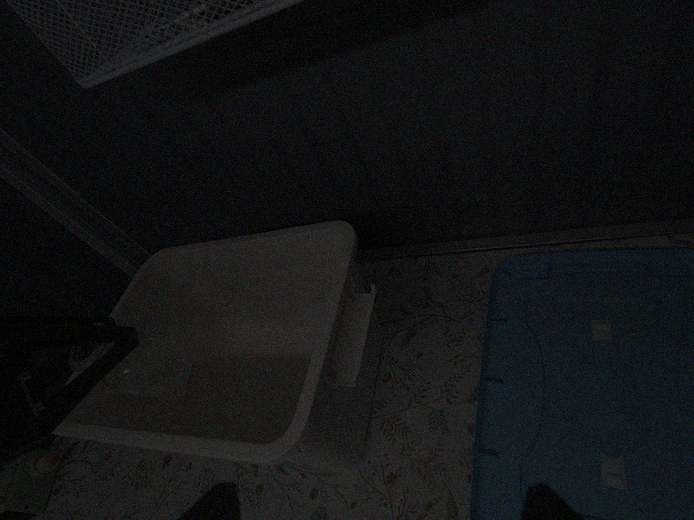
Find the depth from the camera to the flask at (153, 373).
11.8 inches

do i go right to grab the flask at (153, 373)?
No

